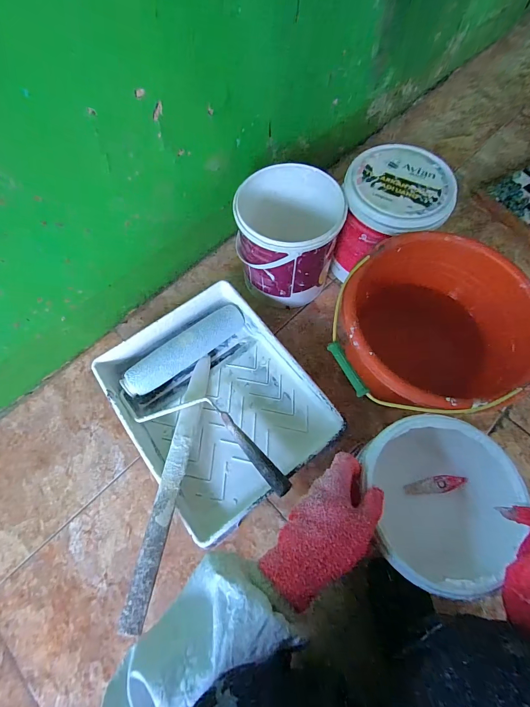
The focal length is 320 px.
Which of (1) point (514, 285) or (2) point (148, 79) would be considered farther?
(1) point (514, 285)

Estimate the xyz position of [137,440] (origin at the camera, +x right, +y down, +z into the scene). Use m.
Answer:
(-0.197, 0.135, 0.494)

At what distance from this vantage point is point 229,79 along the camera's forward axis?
47.5 cm

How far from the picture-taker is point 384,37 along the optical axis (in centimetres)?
64.3

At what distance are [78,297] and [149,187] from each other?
0.705 ft

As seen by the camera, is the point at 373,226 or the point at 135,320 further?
the point at 135,320

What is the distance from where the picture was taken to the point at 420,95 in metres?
0.907

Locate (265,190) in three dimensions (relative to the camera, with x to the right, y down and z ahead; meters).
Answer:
(0.000, -0.303, 0.592)

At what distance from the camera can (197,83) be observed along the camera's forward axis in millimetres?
442

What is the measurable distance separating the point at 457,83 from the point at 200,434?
1213mm

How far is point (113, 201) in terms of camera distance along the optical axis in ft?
1.528

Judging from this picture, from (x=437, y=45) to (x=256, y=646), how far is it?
1.237 m

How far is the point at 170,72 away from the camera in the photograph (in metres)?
0.406

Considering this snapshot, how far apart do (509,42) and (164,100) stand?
1257mm

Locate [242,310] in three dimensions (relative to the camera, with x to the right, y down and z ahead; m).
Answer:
(-0.043, -0.080, 0.595)

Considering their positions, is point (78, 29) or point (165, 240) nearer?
point (78, 29)

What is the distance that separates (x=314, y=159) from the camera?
76.3 centimetres

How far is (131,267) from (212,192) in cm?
20.7

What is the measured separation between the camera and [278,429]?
0.534 m

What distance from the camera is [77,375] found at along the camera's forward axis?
607mm

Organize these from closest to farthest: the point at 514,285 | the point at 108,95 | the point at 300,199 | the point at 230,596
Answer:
the point at 230,596 → the point at 108,95 → the point at 514,285 → the point at 300,199

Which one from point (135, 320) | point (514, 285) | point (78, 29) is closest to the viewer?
point (78, 29)

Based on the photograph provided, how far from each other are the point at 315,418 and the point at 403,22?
81.7 centimetres
